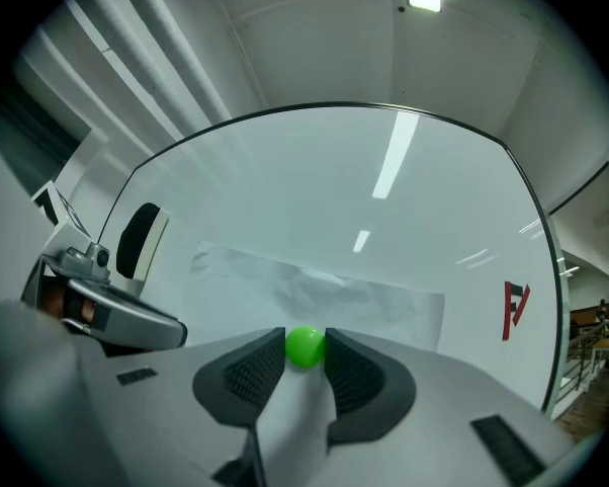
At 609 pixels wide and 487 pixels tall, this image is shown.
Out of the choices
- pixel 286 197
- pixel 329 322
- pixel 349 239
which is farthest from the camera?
pixel 286 197

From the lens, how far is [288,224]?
5.66 inches

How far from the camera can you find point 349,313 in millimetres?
104

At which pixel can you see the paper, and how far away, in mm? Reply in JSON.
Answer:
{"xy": [312, 290], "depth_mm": 114}

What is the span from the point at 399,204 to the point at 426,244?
0.149 ft

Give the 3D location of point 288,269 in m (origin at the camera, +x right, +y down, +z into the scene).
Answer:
(-0.013, 0.022, 0.125)

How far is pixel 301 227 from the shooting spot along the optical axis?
0.140 metres

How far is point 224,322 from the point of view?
0.116 meters

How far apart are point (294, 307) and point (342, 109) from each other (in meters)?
0.315

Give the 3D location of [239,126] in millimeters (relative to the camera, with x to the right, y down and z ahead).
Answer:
(-134, -245, 260)

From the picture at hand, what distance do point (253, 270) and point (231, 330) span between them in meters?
0.056

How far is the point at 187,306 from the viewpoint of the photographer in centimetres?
12.7

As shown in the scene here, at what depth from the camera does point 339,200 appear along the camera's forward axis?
0.144 meters

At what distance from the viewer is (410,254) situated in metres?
0.113

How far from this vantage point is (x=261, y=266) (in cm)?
13.1

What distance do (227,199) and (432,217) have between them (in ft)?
0.741

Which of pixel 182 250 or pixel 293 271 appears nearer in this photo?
pixel 293 271

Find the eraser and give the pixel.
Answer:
(140, 241)

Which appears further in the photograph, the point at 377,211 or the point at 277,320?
the point at 377,211
